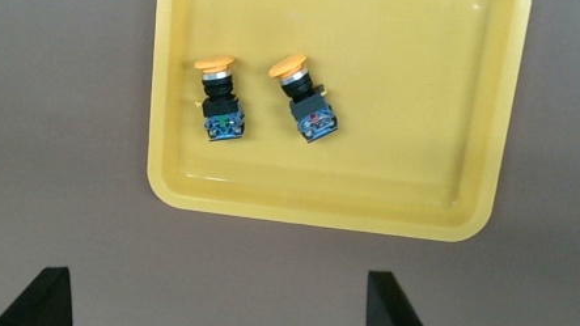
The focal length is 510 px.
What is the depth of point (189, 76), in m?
0.508
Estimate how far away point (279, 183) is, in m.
0.520
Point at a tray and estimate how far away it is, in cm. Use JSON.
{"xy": [414, 45], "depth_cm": 48.3}
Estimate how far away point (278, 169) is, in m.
0.518
